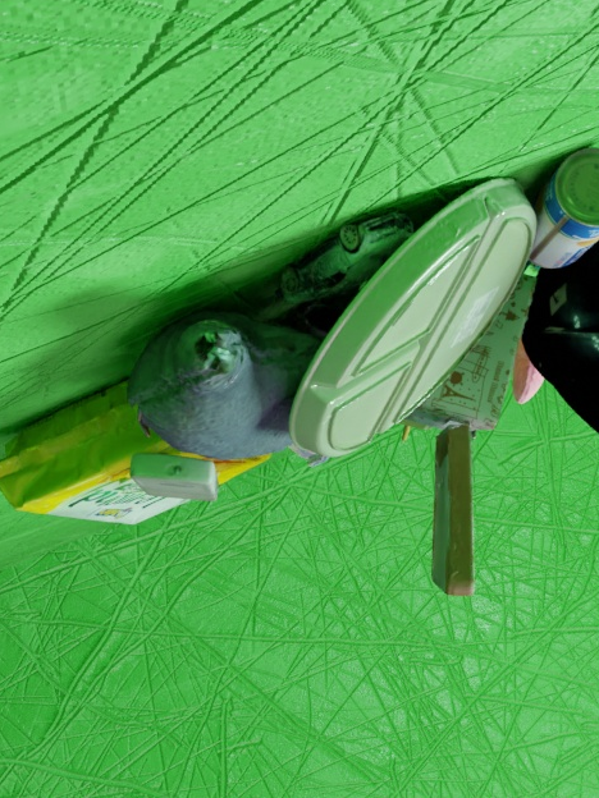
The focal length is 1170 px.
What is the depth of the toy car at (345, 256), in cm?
72.8
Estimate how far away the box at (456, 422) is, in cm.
97.6
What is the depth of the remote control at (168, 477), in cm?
86.6
